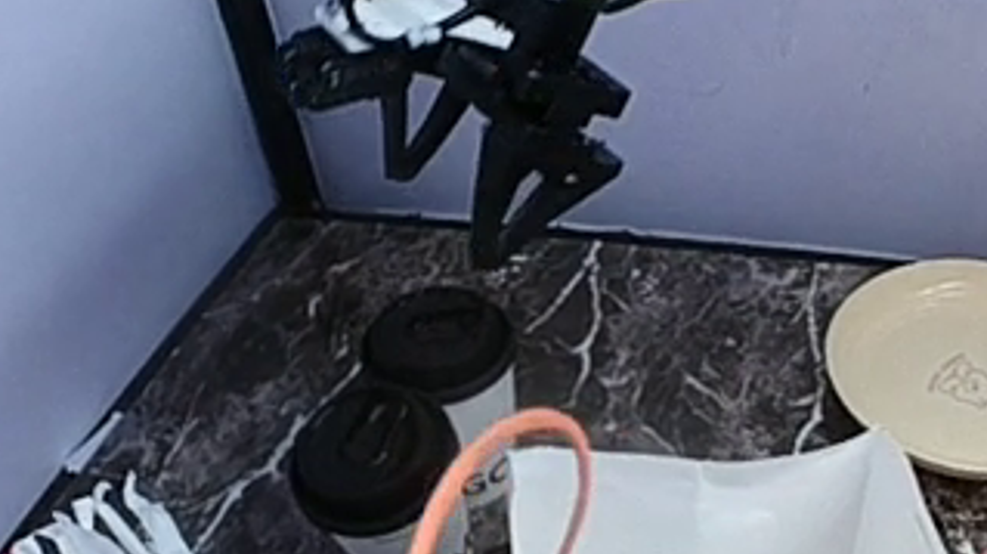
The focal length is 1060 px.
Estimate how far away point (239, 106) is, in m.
0.934
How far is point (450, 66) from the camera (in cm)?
43.6
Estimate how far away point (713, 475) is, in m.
0.292
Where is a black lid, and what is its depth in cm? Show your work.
Position in the image: (437, 341)
Endpoints: (380, 315), (506, 367)
Apparent span = √((506 − 380)² + (367 − 315)²) = 136 px
Physical span ≈ 8.0 cm
Distance = focal length × physical span ÷ apparent span = 1060 × 8.0 ÷ 136 = 62.4 cm
